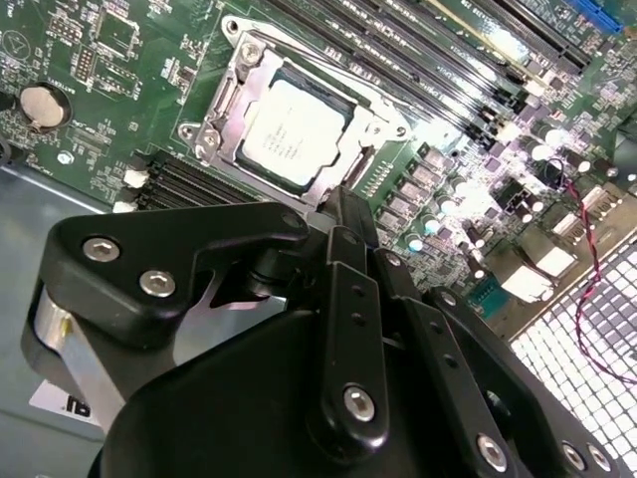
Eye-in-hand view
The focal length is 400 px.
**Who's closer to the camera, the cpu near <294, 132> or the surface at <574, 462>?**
surface at <574, 462>

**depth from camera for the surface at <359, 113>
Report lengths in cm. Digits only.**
19

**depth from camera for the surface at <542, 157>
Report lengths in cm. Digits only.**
20

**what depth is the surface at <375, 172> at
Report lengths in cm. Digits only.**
21

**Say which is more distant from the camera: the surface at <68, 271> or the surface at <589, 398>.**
surface at <589, 398>

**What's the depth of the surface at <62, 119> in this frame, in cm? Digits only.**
20

